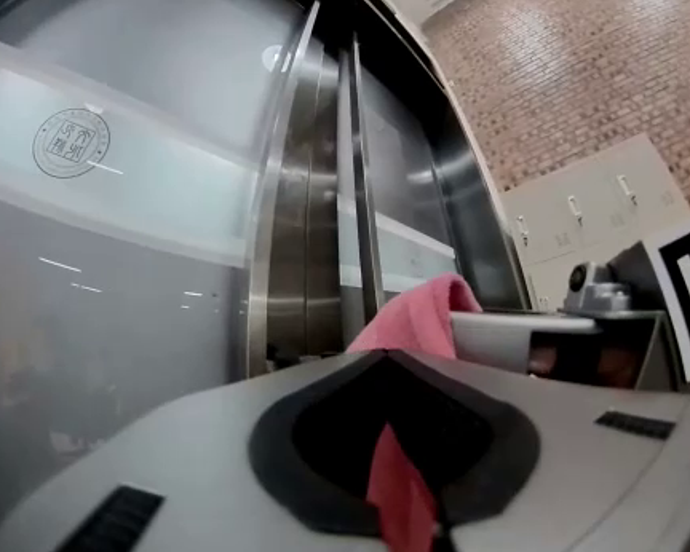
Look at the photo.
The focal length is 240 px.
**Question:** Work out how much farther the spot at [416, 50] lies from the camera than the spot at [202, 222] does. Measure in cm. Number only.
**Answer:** 86.6

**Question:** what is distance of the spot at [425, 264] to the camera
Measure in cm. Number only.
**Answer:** 87.2

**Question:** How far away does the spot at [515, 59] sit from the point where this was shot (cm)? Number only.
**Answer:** 129.8

